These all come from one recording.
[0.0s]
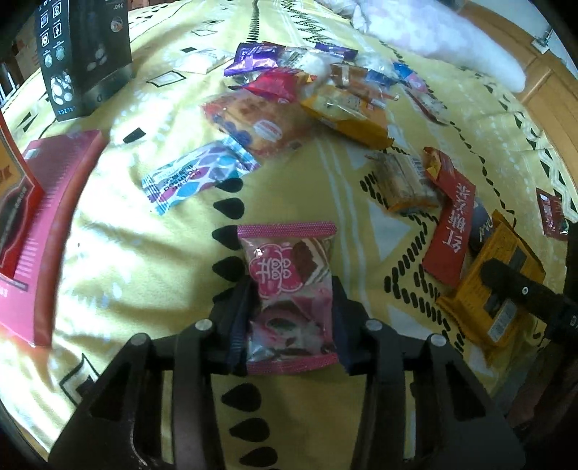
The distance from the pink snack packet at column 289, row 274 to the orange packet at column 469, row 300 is 13.0 centimeters.
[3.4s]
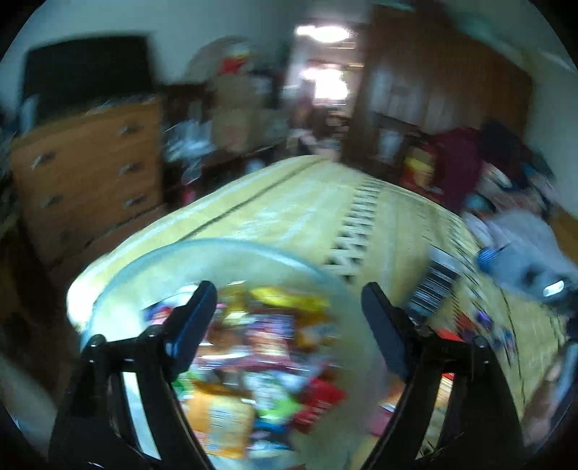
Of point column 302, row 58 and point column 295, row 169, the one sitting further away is point column 302, row 58.
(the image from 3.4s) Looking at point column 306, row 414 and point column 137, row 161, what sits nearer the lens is point column 306, row 414.
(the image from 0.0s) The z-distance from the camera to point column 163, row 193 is 11.2 centimeters.
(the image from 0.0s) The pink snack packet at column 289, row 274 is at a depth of 10.5 centimeters.
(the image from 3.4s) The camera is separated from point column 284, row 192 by 78.1 centimeters.
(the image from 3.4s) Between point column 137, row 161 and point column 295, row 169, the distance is 76.1 centimeters.
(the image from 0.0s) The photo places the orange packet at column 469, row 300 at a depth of 10.9 centimeters.
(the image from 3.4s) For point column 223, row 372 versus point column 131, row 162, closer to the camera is point column 223, row 372.
